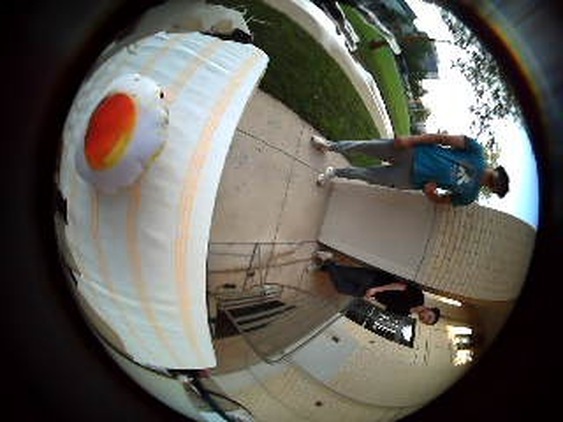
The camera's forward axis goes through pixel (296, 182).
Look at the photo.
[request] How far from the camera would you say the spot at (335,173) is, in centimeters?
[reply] 141.8 centimeters
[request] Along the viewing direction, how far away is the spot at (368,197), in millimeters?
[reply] 1260 millimeters
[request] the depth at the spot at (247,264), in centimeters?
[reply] 100.1 centimeters
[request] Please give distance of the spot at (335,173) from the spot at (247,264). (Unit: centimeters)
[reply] 125.6 centimeters
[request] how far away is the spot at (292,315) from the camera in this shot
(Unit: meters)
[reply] 0.412 meters
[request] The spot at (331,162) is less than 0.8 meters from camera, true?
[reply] no
